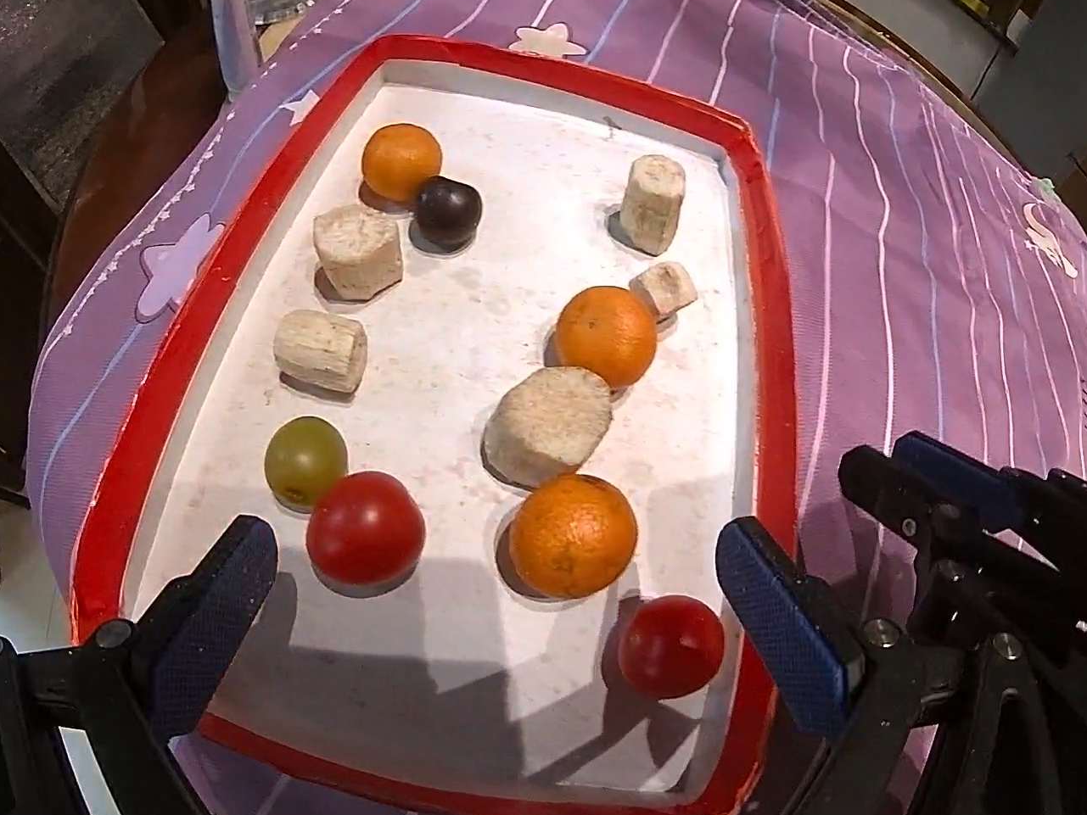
1. Going by the photo, to move the tray @ column 768, row 323 to where the biggest is, would you go right or left?
Left
2. The smaller is where the larger has to end up. Which way does it move, left or right?
Right
3. With fingers that open to 0.01 m, is the dark plum narrow enough for the gripper to close around it? Yes or no?
No
4. Pretend the robot grabs the biggest and brings it to the green fruit @ column 306, row 461. Does the gripper carry it left or right in the frame?
Left
5. Keeping the smaller where it is, which way must the dark plum be moved to reach it, right or left?
Right
6. To reach the larger in this image, which way should the dark plum go vertically?
Down
7. Compared with the tray @ column 768, row 323, is the larger closer to the camera or farther from it?
Closer
8. Is the tray @ column 768, row 323 farther from the camera than the smaller? Answer farther if so, closer if not.
Farther
